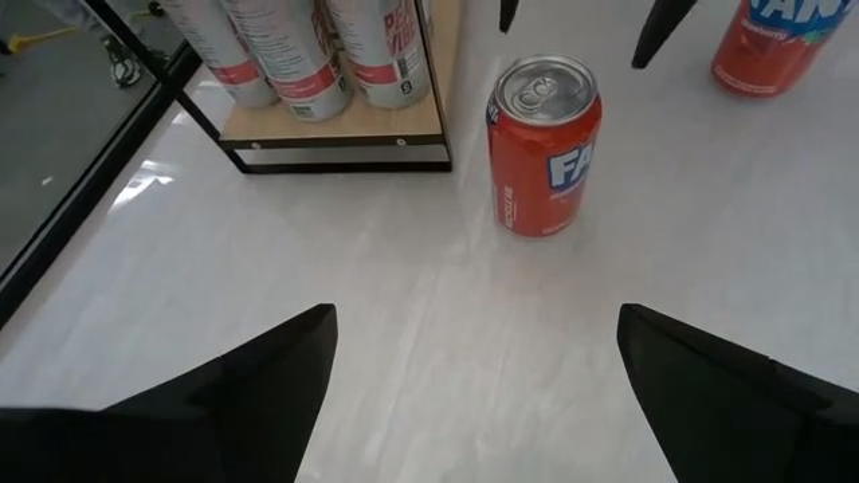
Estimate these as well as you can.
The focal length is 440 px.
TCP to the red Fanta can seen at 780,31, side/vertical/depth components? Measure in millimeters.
230 mm to the right / 93 mm up / 235 mm forward
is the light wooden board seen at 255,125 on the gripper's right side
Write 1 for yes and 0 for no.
0
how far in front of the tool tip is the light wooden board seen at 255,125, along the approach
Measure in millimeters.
281 mm
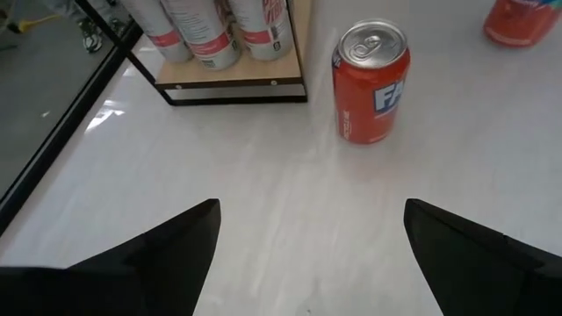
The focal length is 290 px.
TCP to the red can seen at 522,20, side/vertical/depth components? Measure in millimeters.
247 mm to the right / 94 mm up / 242 mm forward
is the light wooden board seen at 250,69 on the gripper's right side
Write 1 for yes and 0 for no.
0
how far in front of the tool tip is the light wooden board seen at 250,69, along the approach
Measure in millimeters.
263 mm
